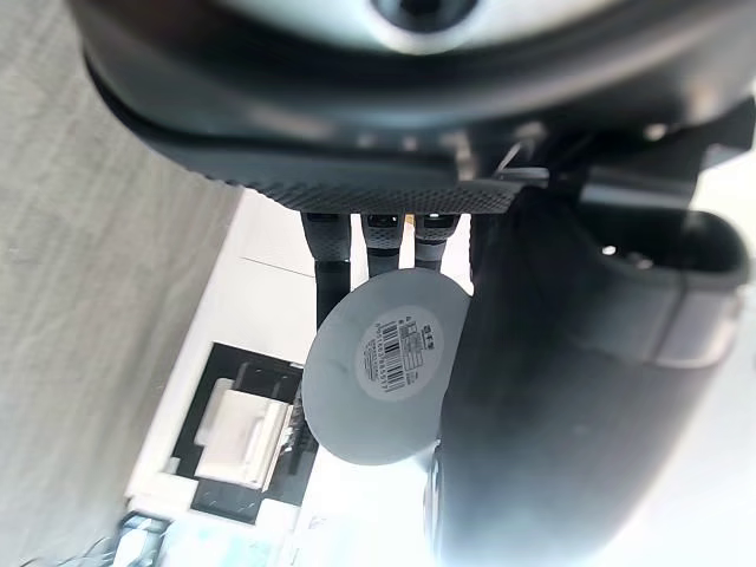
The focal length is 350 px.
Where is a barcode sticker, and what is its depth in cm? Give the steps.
Position in the image: (399, 349)
Endpoints: (376, 398), (421, 308)
Apparent size = sqrt((421 - 376)**2 + (398 - 308)**2) = 101 px
Real size ~ 3.2 cm
Distance = focal length * real size / apparent size = 350 * 3.2 / 101 = 11.1 cm
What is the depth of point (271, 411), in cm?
134.5
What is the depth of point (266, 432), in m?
1.328
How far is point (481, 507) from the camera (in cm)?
6.3
